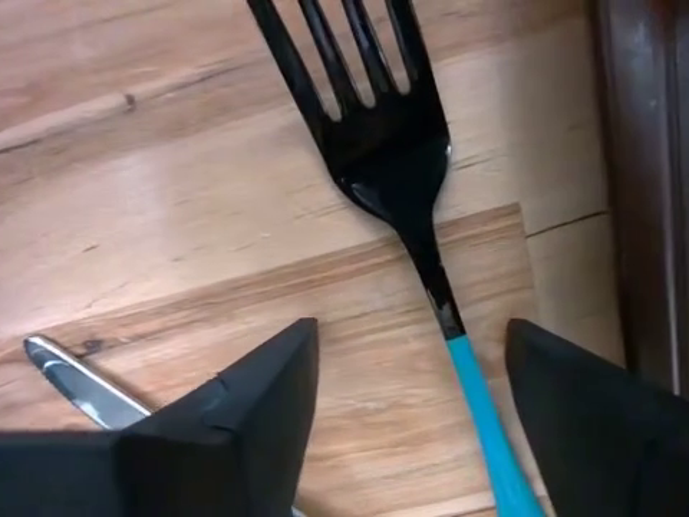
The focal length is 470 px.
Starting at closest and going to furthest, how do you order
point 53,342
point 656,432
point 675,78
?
point 656,432, point 675,78, point 53,342

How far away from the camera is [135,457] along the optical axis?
1.56 inches

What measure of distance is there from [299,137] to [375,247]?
2.8 centimetres

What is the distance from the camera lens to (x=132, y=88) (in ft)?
0.309

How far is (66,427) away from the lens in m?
0.128

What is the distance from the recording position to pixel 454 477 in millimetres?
126

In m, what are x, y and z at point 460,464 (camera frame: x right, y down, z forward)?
(0.032, 0.056, 0.125)

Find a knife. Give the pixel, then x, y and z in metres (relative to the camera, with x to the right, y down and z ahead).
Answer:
[78,381], at (-0.067, 0.031, 0.122)

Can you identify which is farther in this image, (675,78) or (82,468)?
(675,78)

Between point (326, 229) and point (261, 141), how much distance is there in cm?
2.3

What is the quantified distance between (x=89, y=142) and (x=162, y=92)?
1.9 cm

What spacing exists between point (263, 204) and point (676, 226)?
8.7cm

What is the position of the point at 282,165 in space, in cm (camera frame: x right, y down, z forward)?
(-1.3, -1.9, 9.8)

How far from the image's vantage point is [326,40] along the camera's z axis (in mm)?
88

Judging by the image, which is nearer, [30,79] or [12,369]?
[30,79]

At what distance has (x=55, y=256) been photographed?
11.0 cm

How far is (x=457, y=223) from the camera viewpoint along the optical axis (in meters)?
0.100

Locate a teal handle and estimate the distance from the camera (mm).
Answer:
(480, 405), 112 mm

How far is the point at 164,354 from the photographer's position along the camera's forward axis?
11.7 centimetres
